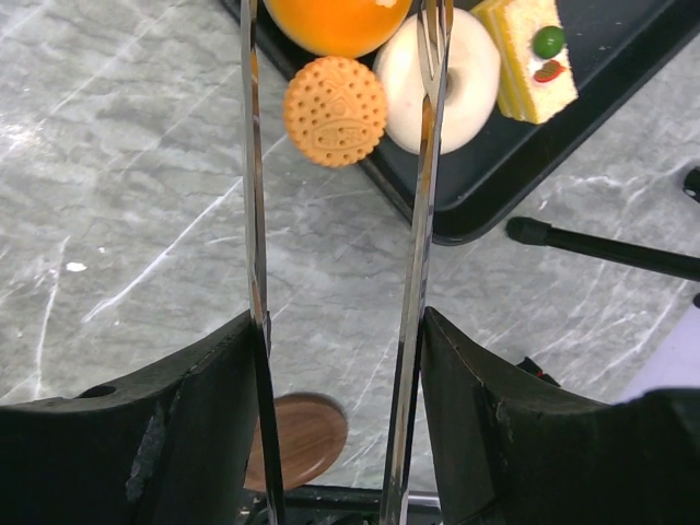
Measured from the camera, the spot at (380, 281) sits behind the spot at (371, 61) by 8.0 cm.
The camera depth at the brown biscuit near (335, 109) is 18.7 cm.
The 3D distance between the spot at (161, 240) and the yellow cake slice near (531, 48) comes to 21.0 cm.
The distance from the camera to the yellow cake slice near (531, 48) is 21.0 cm.
Comparing the spot at (170, 36) with the spot at (161, 240), the nearer to the camera is the spot at (170, 36).
Seen from the camera, the spot at (655, 383) lies at a depth of 47.7 cm.
Between the spot at (19, 233) and the spot at (212, 405), the one closer to the camera is the spot at (212, 405).
A string stretched from the spot at (212, 405) to the brown biscuit near (335, 109) would measure 13.7 cm.
